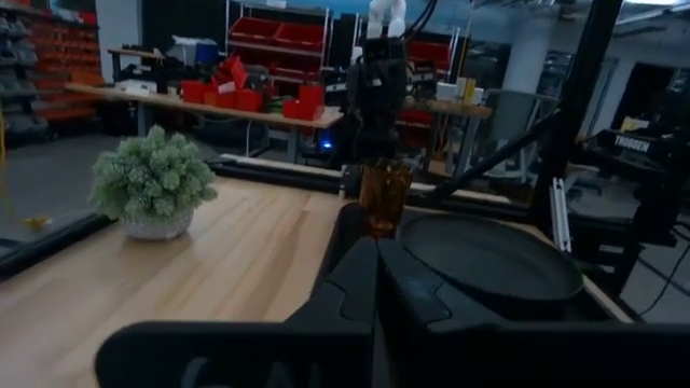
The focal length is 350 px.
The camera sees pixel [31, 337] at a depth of 29.5 cm.
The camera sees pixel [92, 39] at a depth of 411.0 cm.
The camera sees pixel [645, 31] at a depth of 436.2 cm.
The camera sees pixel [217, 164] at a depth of 79.2 cm.
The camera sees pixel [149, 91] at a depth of 263.0 cm.
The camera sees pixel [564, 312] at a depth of 42.1 cm.
